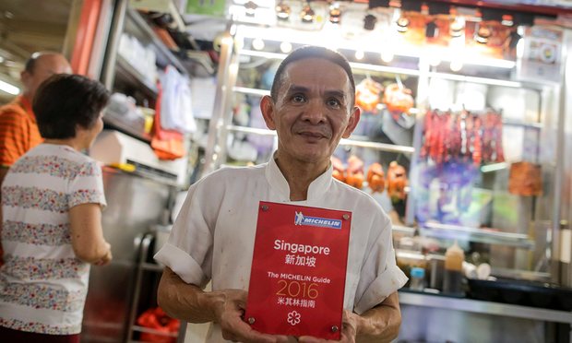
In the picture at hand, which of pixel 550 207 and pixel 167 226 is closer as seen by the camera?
pixel 550 207

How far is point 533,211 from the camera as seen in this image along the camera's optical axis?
422 centimetres

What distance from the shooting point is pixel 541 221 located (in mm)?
3982

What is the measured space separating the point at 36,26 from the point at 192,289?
3.50 metres

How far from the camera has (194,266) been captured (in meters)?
1.20

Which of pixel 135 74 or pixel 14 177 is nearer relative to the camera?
pixel 14 177

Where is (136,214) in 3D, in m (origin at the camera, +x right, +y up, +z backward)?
(-1.41, -0.40, -3.95)

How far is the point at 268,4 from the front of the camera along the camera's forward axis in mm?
3668

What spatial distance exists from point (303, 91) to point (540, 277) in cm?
349

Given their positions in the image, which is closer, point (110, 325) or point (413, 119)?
point (110, 325)

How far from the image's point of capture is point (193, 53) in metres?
5.19

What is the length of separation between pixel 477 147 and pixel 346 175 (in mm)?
1260

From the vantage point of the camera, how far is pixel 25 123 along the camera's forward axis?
2369 millimetres

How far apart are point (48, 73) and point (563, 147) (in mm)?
4071

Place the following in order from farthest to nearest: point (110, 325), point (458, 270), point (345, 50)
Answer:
point (345, 50) → point (110, 325) → point (458, 270)

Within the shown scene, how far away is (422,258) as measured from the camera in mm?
3111

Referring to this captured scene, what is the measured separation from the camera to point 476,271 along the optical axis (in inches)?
124

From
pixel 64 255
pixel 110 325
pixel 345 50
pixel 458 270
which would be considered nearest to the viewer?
pixel 64 255

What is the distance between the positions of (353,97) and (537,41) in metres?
3.18

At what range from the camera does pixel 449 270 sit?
9.61 feet

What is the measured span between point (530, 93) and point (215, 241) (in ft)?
14.5

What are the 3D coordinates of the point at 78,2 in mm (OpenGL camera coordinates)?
(-1607, 1314, -3258)

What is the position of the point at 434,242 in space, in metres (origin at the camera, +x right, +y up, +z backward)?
(1.28, -0.62, -3.62)
